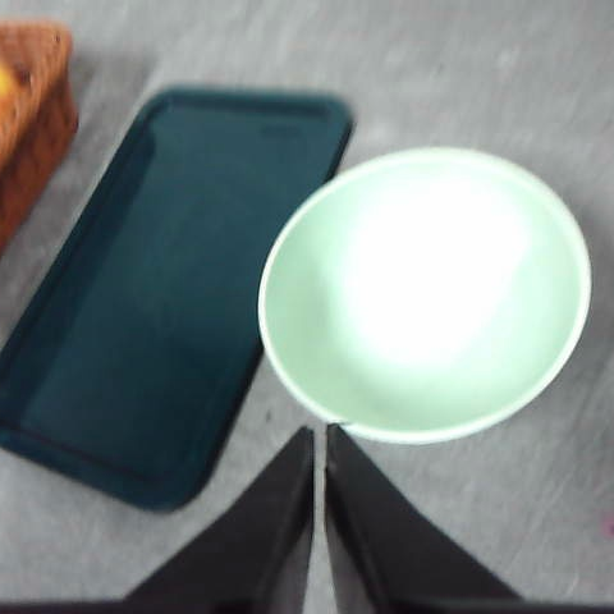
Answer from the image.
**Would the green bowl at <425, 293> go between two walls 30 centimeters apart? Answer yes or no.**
yes

